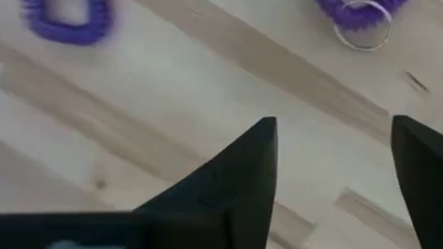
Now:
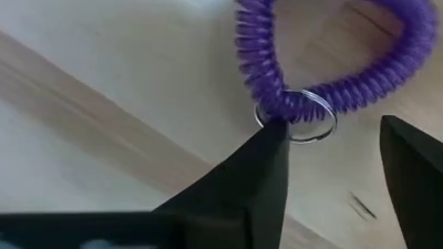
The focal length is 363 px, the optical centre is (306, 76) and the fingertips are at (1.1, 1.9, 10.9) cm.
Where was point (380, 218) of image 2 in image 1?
[431, 90]
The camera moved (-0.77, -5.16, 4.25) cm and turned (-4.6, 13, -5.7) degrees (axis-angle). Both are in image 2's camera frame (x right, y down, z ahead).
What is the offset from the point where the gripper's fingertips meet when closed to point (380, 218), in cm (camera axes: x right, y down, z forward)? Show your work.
Same point in image 1: (431, 90)
Lens distortion: small
With the camera's turn undone = (431, 90) rotated by (4.6, -13, 5.7) degrees = (344, 69)
Parallax in y = 69 - 218 = -149 px
Pixels from centre = 69 - 76 = -7 px
Depth = (focal length * move down - pixels from centre * move ahead) / parallax = (363 * (-5.16) - (-7) * 4.25) / (-149) = (-1873.08 - (-29.75)) / (-149) = -1843.33 / (-149) = 12.4 cm
Right of the camera = (x - centre x) * depth / focal length = (380 - 306) * 12.4 / 363 = 2.5 cm
Down from the camera = (y - centre y) * depth / focal length = (218 - 76) * 12.4 / 363 = 4.9 cm
From the fingertips = (right, down, depth) - fingertips = (2.5, 4.9, 12.4) - (1.1, 1.9, 10.9) = (1.4, 3.0, 1.5) cm
Is that point where the fingertips would close? no
